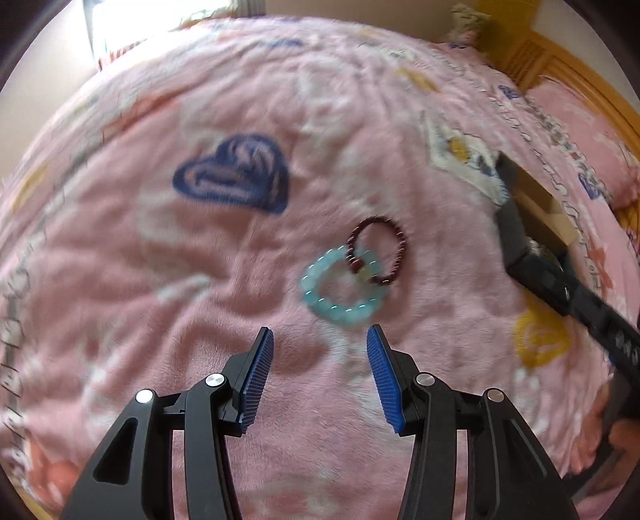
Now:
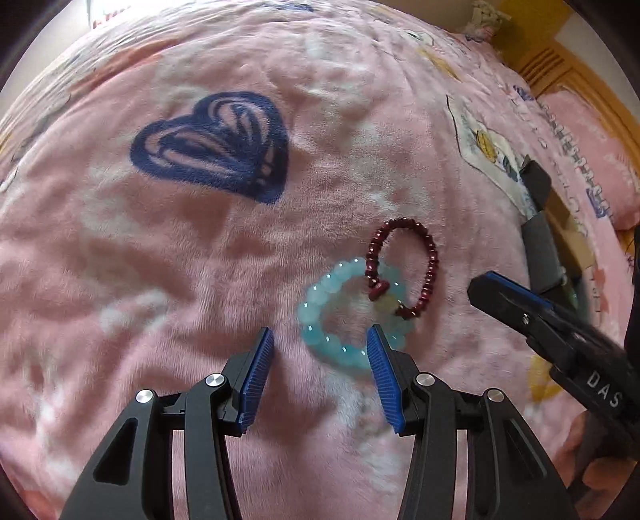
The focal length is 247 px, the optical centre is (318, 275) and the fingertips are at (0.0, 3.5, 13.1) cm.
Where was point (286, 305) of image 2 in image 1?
[292, 279]
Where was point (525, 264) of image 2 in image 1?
[498, 243]
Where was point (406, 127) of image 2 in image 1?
[379, 147]
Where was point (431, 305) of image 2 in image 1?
[403, 276]
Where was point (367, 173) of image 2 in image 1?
[348, 186]
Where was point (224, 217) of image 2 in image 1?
[247, 225]
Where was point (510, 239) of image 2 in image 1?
[479, 224]
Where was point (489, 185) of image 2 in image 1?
[456, 183]
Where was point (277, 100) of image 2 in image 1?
[278, 137]
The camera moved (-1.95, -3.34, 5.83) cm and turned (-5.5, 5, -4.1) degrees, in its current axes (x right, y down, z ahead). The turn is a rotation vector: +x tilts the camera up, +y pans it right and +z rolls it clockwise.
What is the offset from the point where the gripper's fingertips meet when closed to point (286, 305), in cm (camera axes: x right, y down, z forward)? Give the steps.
Match in image 1: (292, 279)
Lens distortion: small
Without the rotation = (292, 279) rotated by (5.5, -5, 4.1) degrees = (270, 252)
Parallax in y = 252 − 305 = -53 px
Pixels from centre = 252 − 275 = -23 px
Depth = (focal length × move down − pixels from centre × move ahead) ÷ parallax = (247 × (-3.34) − (-23) × 5.83) ÷ (-53) = (-824.98 − (-134.09)) ÷ (-53) = -690.89 ÷ (-53) = 13.0 cm
Right of the camera = (x − centre x) × depth ÷ focal length = (286 − 318) × 13.0 ÷ 247 = -1.7 cm
Down from the camera = (y − centre y) × depth ÷ focal length = (305 − 275) × 13.0 ÷ 247 = 1.6 cm
Offset = (right, down, depth) − fingertips = (-1.7, 1.6, 13.0) − (0.0, 3.5, 13.1) = (-1.7, -1.9, -0.1) cm
If I closed now, would that point be between the fingertips? maybe
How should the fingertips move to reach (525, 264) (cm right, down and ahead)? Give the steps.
Match in image 1: (498, 243)
Lens distortion: too large to triangulate
Depth by eye ≈ 17.9 cm
Right of the camera ≈ 20.5 cm
Down from the camera ≈ -1.1 cm
Offset = (right, down, depth) − fingertips = (20.5, -1.1, 17.9) − (0.0, 3.5, 13.1) = (20.5, -4.6, 4.8) cm
If I closed now, would that point be between the fingertips? no
